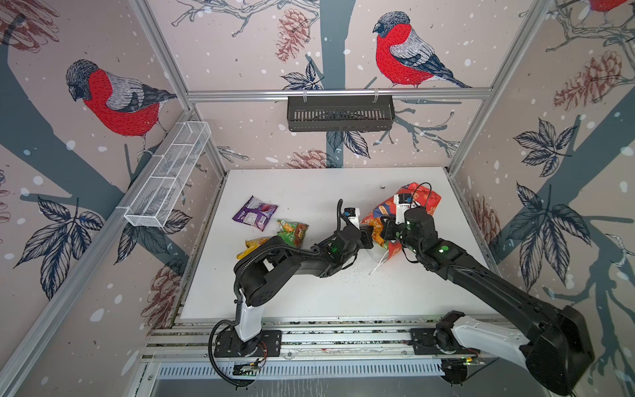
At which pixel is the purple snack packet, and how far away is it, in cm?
(254, 213), 101.5 cm
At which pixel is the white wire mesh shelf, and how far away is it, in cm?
(154, 200), 72.0 cm
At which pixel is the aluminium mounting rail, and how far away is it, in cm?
(359, 339), 75.9 cm
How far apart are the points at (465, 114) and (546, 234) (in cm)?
56.3
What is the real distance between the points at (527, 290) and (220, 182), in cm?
134.8
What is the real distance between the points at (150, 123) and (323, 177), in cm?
73.7
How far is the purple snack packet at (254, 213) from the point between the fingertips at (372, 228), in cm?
49.0
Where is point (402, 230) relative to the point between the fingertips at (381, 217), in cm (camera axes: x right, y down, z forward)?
3.0, 2.1, -12.6
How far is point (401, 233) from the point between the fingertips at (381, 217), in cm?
13.6
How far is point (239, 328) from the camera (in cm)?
60.5
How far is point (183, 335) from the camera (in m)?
0.778
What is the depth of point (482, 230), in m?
1.039
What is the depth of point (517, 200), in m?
0.823
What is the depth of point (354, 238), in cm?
69.1
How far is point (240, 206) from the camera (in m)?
1.068
